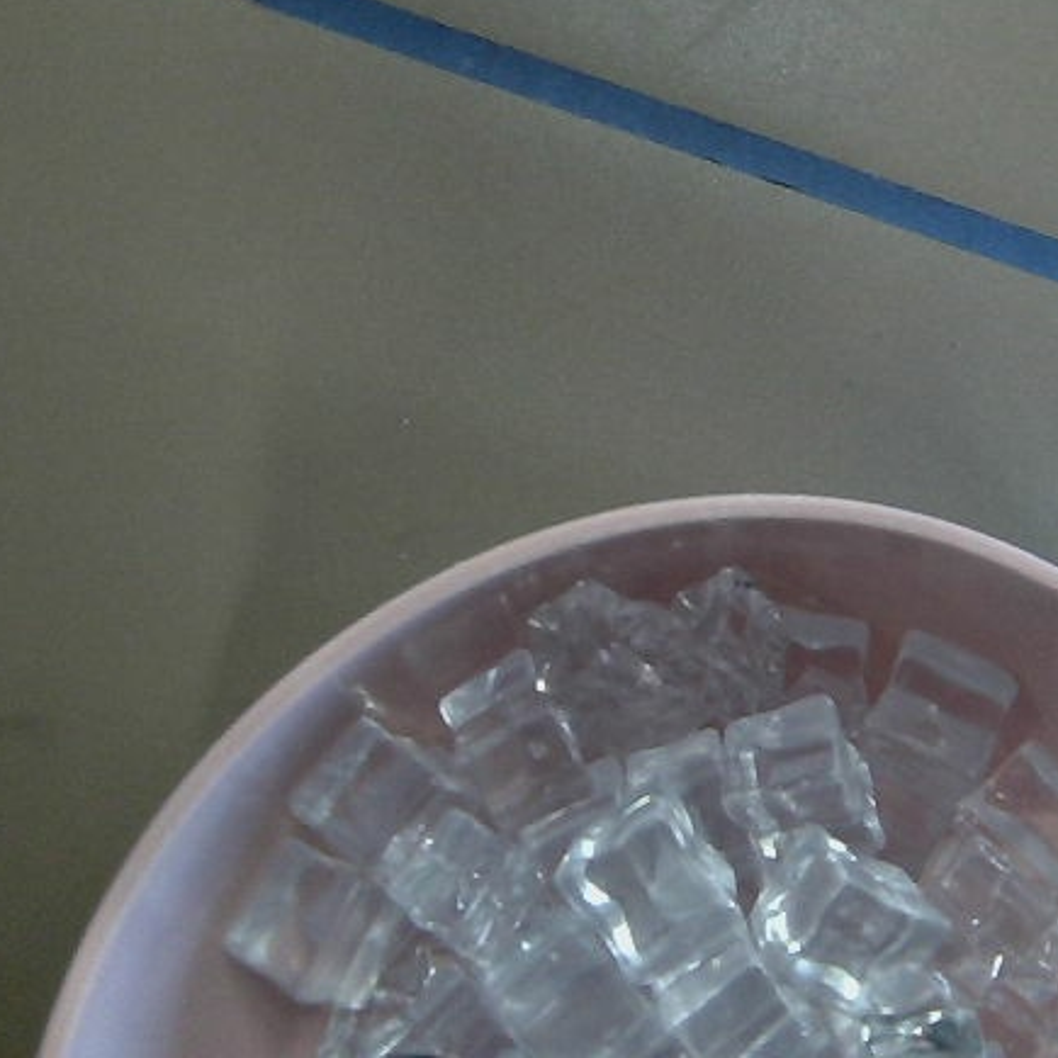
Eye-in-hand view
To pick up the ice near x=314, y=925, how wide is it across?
2.7 centimeters
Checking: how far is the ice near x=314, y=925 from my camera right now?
Looks like 20.1 centimeters.
